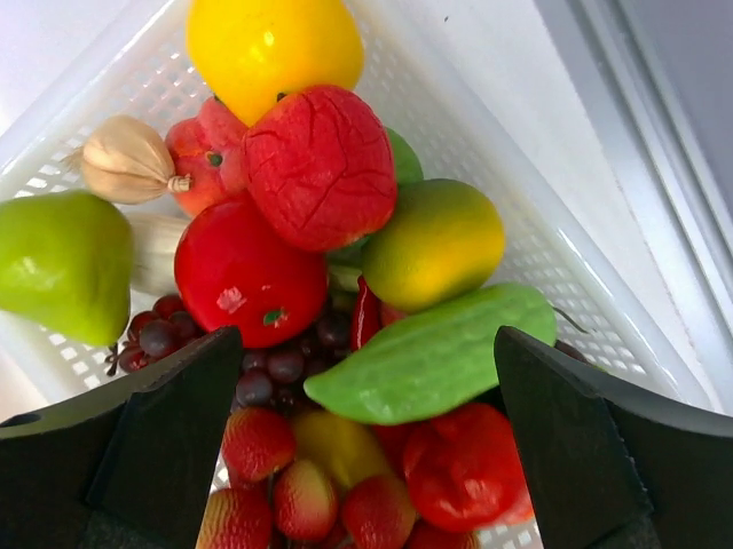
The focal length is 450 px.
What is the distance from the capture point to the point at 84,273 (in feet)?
0.720

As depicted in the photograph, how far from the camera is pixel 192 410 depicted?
0.110 metres

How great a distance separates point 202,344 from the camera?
0.123 meters

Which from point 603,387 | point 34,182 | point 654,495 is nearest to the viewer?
point 654,495

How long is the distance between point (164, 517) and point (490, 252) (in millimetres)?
169

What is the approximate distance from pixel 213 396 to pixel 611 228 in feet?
0.914

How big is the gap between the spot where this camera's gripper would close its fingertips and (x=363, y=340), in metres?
0.111

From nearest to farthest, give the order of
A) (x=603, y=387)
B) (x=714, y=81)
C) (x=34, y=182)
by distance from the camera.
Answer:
(x=603, y=387) < (x=34, y=182) < (x=714, y=81)

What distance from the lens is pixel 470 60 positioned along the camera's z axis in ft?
0.972

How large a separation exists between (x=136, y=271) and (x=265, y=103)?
0.151 m

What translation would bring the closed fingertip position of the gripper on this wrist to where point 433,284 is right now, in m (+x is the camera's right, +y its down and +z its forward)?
(0.031, -0.017, 0.060)

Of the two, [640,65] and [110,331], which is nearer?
[110,331]

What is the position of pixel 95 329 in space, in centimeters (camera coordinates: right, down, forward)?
(-15.1, 2.8, 24.4)

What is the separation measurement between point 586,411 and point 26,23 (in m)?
0.424

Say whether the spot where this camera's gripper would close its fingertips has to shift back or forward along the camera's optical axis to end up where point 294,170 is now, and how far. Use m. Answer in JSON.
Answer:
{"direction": "forward", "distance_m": 0.021}

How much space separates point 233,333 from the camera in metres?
0.143

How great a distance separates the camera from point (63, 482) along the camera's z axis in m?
0.064

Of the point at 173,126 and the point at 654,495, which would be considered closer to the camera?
the point at 654,495

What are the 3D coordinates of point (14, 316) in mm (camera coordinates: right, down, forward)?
(-190, 20, 236)

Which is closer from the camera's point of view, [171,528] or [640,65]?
[171,528]

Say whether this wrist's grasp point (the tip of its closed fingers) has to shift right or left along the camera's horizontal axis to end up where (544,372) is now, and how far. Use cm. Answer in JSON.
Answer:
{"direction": "right", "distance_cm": 4.4}

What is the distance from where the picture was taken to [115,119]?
0.741 feet

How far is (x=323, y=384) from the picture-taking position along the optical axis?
0.205m

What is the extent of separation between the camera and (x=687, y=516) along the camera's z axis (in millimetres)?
62

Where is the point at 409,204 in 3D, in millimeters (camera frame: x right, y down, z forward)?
(18, -36, 212)

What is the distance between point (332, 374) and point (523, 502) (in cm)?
10.6

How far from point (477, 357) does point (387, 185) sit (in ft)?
0.281
